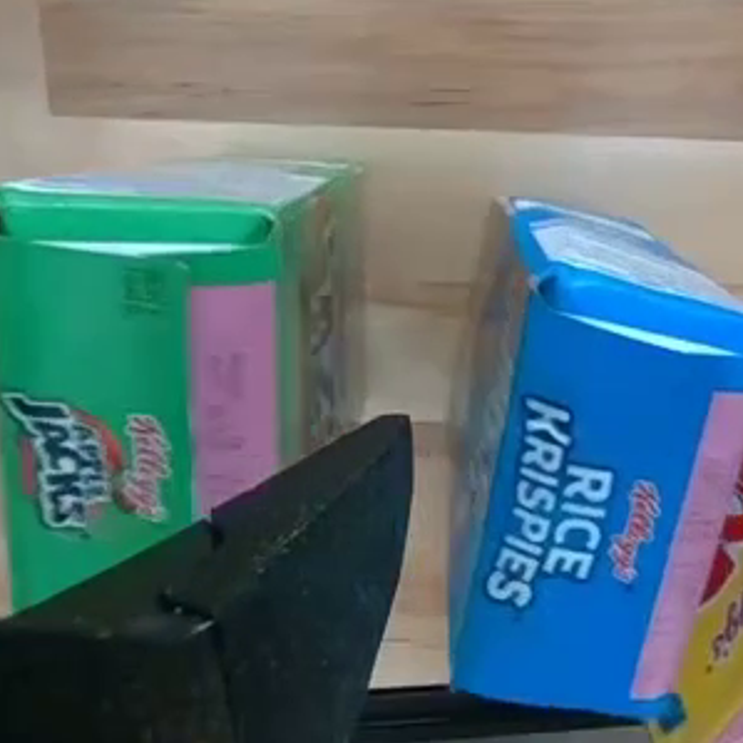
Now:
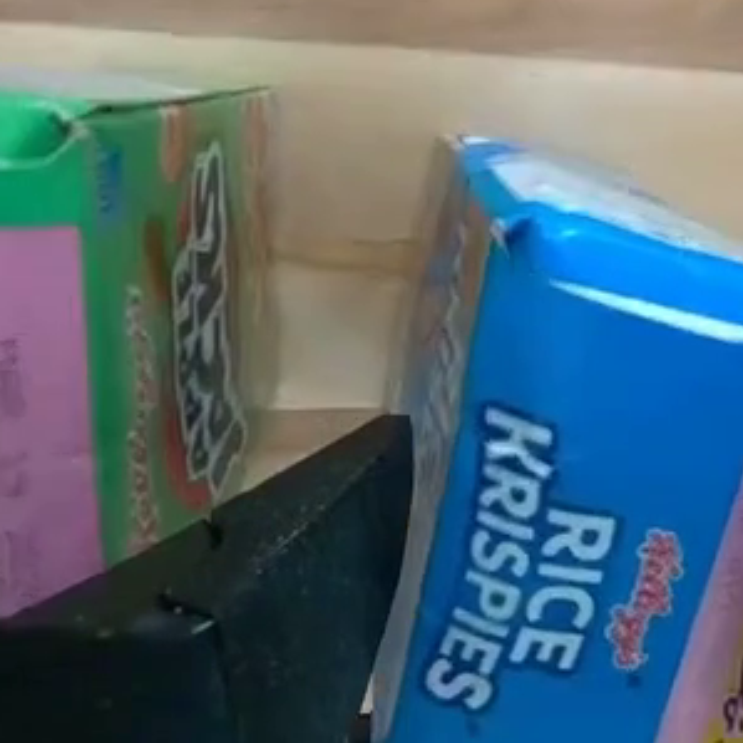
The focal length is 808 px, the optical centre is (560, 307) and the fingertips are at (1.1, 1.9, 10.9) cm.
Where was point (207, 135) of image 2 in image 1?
[329, 210]
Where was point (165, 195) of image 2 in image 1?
[311, 258]
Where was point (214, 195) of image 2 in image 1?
[332, 254]
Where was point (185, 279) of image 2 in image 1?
[316, 316]
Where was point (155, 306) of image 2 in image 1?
[302, 334]
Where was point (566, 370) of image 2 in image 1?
[579, 373]
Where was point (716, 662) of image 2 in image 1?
[689, 580]
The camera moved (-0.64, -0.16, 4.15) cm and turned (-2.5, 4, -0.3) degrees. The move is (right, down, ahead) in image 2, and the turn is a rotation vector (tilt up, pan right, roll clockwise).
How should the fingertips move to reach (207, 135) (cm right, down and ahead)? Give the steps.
Match in image 1: (329, 210)
Lens distortion: small
With the camera's turn undone = (329, 210) rotated by (2.5, -4, 0.3) degrees = (266, 170)
Parallax in x = 266 - 207 = 59 px
Pixels from centre = 266 - 560 = -294 px
Depth = (focal length · move right - pixels from centre · move ahead) / parallax = (808 · (-0.64) - (-294) · 4.15) / 59 = (-517.12 - (-1220.1)) / 59 = 702.98 / 59 = 11.9 cm
Right of the camera = (x - centre x) · depth / focal length = (207 - 560) · 11.9 / 808 = -5.2 cm
Down from the camera = (y - centre y) · depth / focal length = (135 - 307) · 11.9 / 808 = -2.5 cm
Offset = (right, down, depth) - fingertips = (-5.2, -2.5, 11.9) - (1.1, 1.9, 10.9) = (-6.3, -4.4, 1.0) cm
Is that point where the fingertips would close? no
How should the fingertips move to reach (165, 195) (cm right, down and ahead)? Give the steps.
Match in image 1: (311, 258)
Lens distortion: small
With the camera's turn undone = (311, 258) rotated by (2.5, -4, 0.3) degrees = (247, 219)
Parallax in x = 247 - 165 = 82 px
Pixels from centre = 247 - 560 = -313 px
Depth = (focal length · move right - pixels from centre · move ahead) / parallax = (808 · (-0.64) - (-313) · 4.15) / 82 = (-517.12 - (-1298.95)) / 82 = 781.83 / 82 = 9.5 cm
Right of the camera = (x - centre x) · depth / focal length = (165 - 560) · 9.5 / 808 = -4.6 cm
Down from the camera = (y - centre y) · depth / focal length = (195 - 307) · 9.5 / 808 = -1.3 cm
Offset = (right, down, depth) - fingertips = (-4.6, -1.3, 9.5) - (1.1, 1.9, 10.9) = (-5.7, -3.2, -1.4) cm
Is that point where the fingertips would close? no
